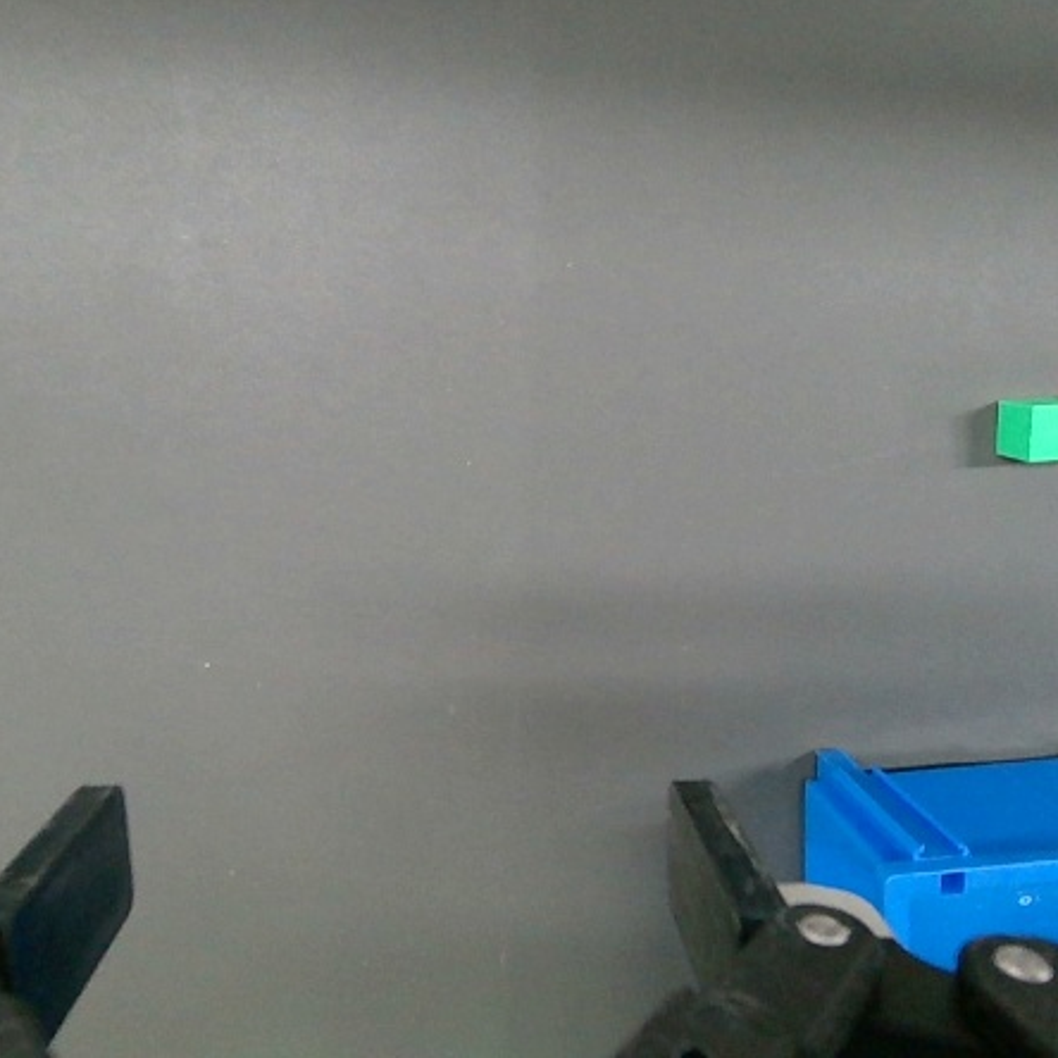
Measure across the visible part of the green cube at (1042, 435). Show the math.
Real size: about 3.8 cm
Edge pixels: (1042, 399), (1042, 461)
Apparent size = 461 - 399 = 62 px
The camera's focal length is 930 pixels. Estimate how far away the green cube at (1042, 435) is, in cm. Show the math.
Depth = focal length * real size / apparent size = 930 * 3.8 / 62 = 57.0 cm
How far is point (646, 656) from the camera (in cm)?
60.6
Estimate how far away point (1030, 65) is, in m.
0.57
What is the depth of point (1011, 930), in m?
0.64
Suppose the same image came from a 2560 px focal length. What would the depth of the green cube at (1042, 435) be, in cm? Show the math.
Depth = focal length * real size / apparent size = 2560 * 3.8 / 62 = 156.9 cm
